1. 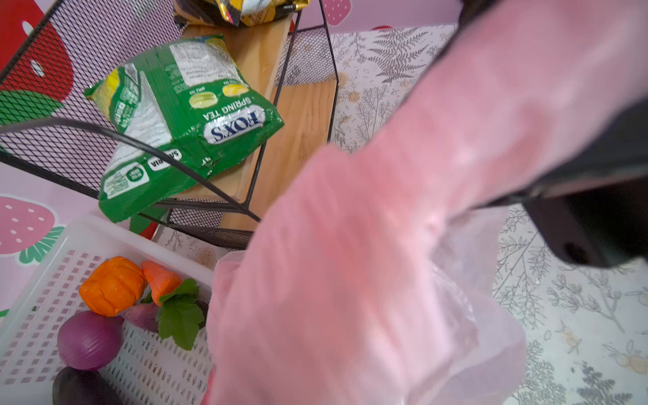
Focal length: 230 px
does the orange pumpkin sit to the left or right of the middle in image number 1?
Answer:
left
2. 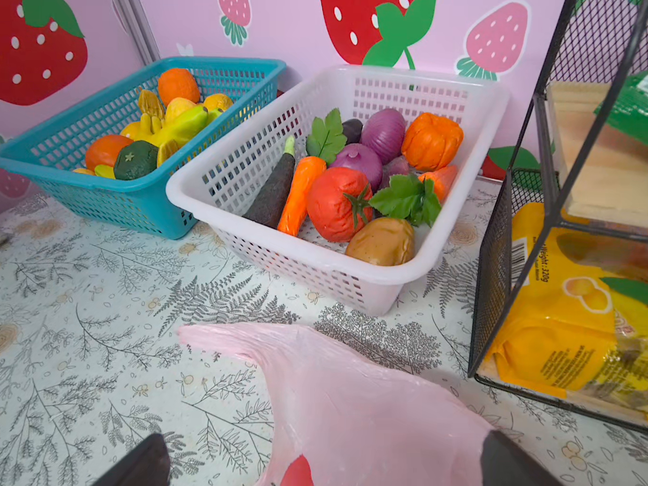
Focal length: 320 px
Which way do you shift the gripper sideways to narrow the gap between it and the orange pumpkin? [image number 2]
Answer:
right
